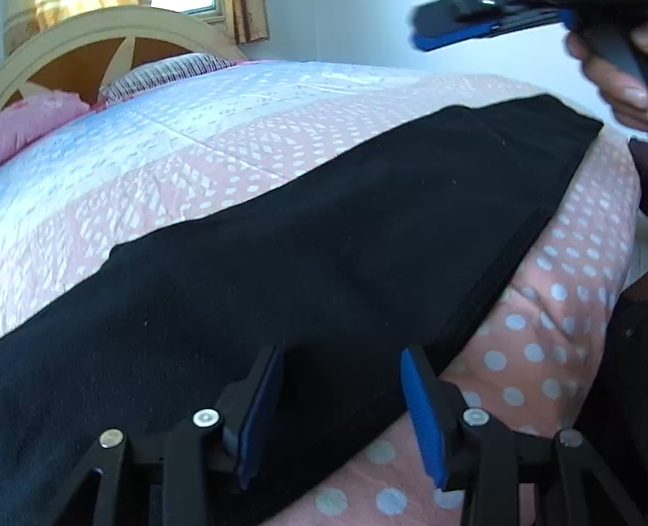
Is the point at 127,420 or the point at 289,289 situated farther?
the point at 289,289

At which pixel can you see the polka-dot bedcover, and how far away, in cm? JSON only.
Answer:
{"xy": [539, 335], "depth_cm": 13.0}

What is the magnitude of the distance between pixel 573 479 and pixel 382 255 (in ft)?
0.443

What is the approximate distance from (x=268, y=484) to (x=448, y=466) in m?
0.062

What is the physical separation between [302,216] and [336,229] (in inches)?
0.87

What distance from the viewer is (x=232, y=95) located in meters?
0.624

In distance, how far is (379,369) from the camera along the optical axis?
4.74 inches

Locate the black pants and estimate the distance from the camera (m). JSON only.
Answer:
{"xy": [253, 281], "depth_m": 0.152}

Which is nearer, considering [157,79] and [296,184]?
[296,184]

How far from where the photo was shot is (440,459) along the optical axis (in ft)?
0.205

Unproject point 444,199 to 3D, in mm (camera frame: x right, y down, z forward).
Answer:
(77, -41, 200)

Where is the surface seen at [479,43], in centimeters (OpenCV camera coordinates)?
(74.0, -108.7, 122.2)

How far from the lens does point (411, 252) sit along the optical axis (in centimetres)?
16.7

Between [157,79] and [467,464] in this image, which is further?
[157,79]

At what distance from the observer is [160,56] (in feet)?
4.515

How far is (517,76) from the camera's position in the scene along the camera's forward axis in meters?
1.160

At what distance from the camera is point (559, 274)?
155mm

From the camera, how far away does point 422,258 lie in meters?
0.164

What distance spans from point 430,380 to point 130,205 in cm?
28.5

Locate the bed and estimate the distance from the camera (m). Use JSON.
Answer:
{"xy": [189, 162], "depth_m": 0.324}
